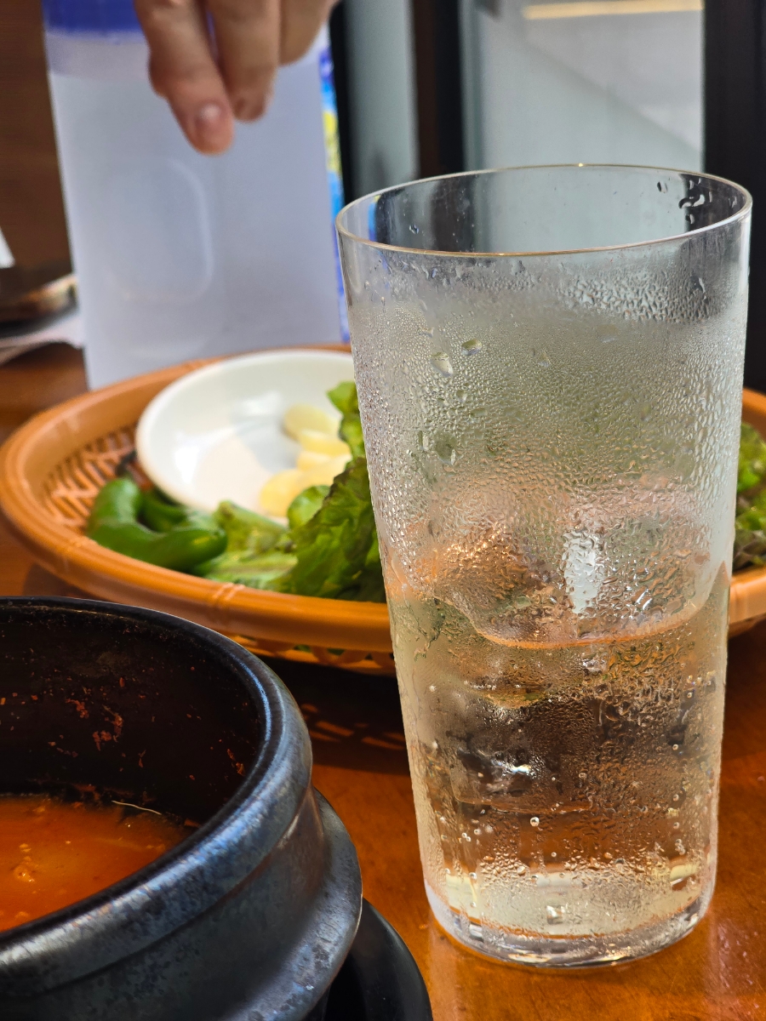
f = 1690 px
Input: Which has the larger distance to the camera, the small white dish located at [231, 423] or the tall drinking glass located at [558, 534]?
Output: The small white dish
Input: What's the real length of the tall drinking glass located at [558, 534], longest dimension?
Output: 15.3 cm
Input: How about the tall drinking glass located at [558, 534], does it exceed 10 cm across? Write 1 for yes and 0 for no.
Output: 0
